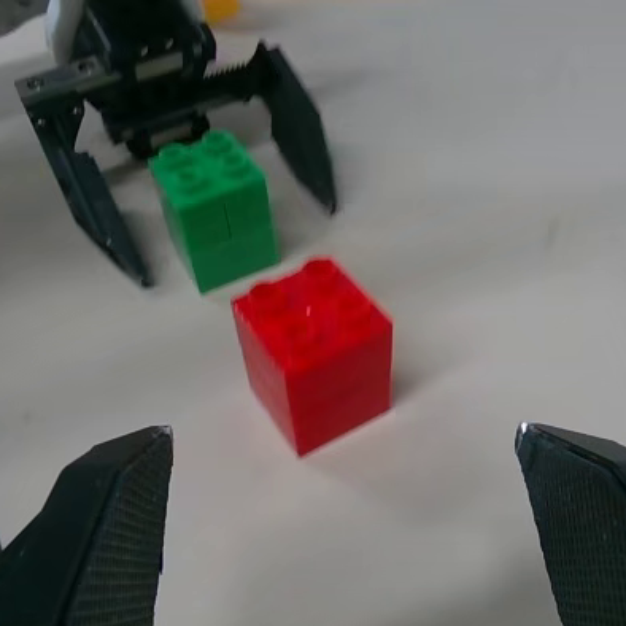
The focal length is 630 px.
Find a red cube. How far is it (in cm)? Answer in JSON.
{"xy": [316, 340], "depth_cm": 14.8}
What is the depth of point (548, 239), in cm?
21.0
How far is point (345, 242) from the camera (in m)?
0.22
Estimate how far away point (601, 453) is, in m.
0.08
